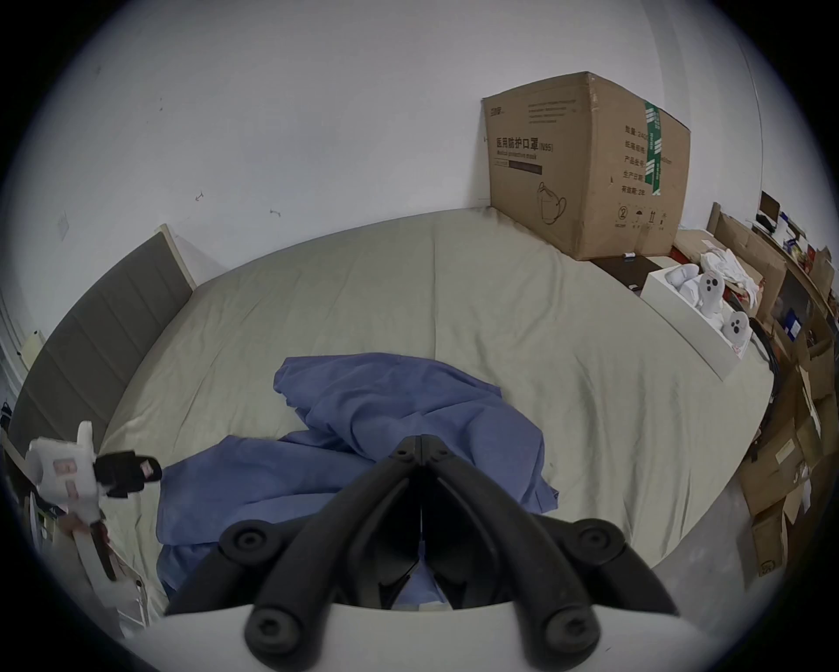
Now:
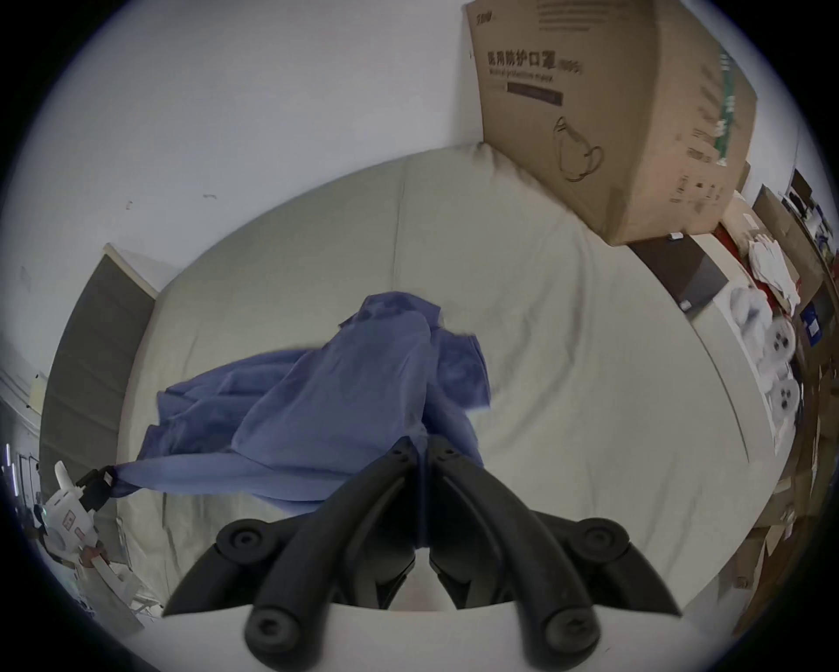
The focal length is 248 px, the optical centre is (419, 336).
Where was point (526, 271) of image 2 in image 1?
[519, 269]
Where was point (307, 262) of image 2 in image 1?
[368, 263]
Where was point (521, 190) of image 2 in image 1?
[515, 234]
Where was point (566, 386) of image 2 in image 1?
[549, 316]
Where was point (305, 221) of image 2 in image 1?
[360, 243]
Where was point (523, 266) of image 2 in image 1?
[517, 268]
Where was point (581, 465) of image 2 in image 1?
[569, 352]
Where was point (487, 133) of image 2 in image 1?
[493, 199]
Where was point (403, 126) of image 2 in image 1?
[433, 189]
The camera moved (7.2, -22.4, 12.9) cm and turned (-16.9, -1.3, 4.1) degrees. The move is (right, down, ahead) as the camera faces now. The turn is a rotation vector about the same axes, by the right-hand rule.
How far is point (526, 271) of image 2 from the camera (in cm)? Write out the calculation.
In image 1: (519, 269)
Lens distortion: too large to triangulate
Depth by eye ≈ 32.9 cm
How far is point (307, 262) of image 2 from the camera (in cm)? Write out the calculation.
In image 1: (368, 263)
Lens distortion: too large to triangulate
Depth by eye ≈ 43.8 cm
